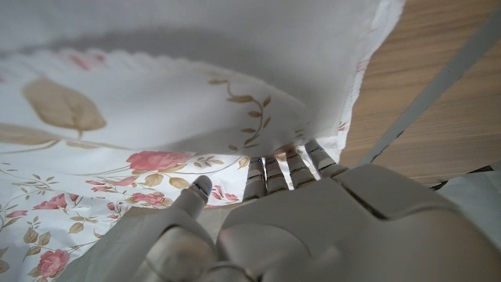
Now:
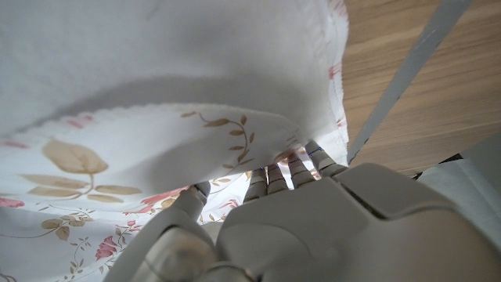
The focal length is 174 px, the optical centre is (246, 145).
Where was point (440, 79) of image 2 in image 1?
out of view
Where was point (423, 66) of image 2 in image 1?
out of view
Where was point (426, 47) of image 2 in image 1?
out of view
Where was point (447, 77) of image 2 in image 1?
out of view
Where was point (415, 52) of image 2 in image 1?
out of view
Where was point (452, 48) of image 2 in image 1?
out of view
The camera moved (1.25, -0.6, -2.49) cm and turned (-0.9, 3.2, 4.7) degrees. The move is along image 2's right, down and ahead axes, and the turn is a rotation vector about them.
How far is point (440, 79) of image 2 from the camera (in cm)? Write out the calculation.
In image 1: out of view, so can't triangulate
Depth ~ 14.9 cm
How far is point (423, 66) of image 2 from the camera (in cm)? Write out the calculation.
In image 1: out of view, so can't triangulate
Depth ~ 13.5 cm
